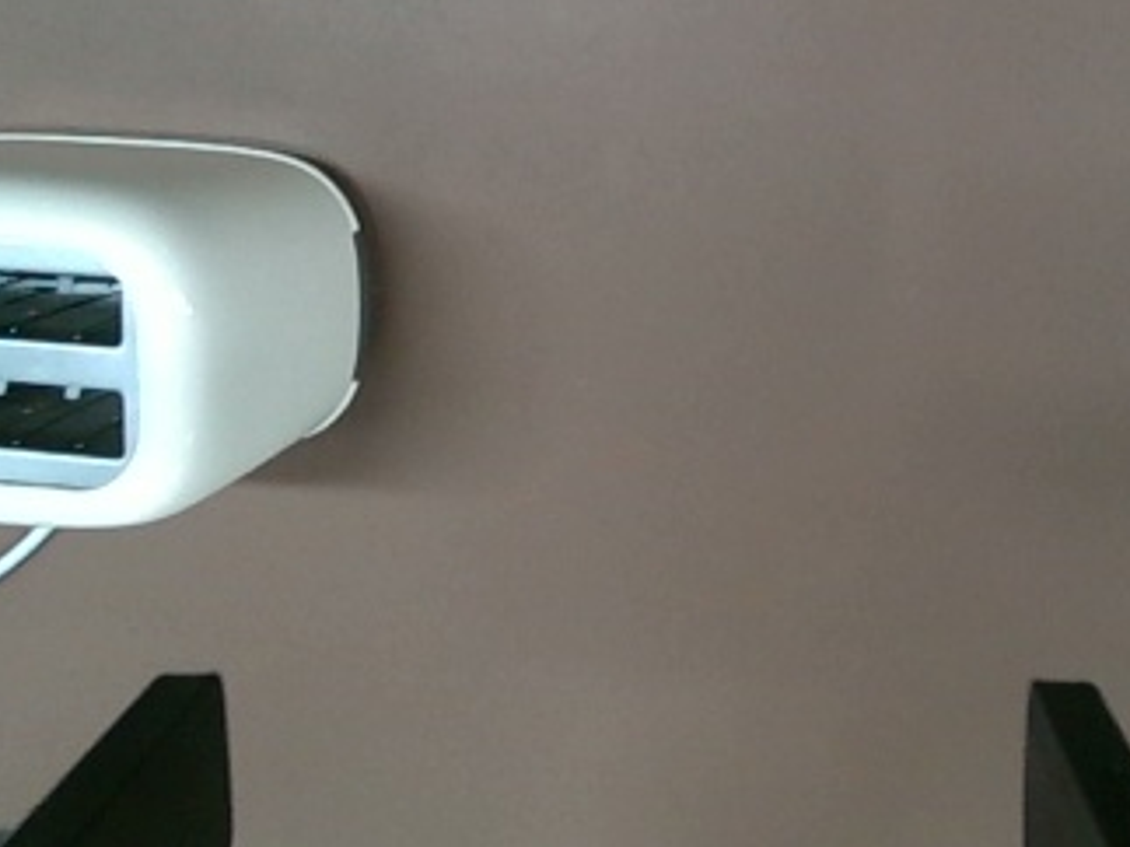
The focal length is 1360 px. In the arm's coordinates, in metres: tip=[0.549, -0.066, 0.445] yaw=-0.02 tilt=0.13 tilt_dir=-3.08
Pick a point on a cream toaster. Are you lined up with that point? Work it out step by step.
Cream toaster: pixel (8, 334)
Spot straight below the gripper: (814, 288)
Gap right in the image ≈ -0.301 m
Gap up in the image ≈ 0.002 m
Image right, in the arm's axes = (cos(yaw), sin(yaw)) = (cos(-0.02), sin(-0.02)) = (1.000, -0.020)
Image up, in the arm's axes = (-sin(yaw), cos(yaw)) = (0.020, 1.000)
Move = gap right × image right + gap up × image up = -0.301 × (1.000, -0.020) + 0.002 × (0.020, 1.000) = (-0.301, 0.008) m
Target = tip + move = (0.549, -0.066) + (-0.301, 0.008) = (0.248, -0.058) m
Distance to move = √((-0.301)² + 0.008²) = 0.301 m
Lined up (within 0.02 m)? 0.301 ≥ 0.02, so no
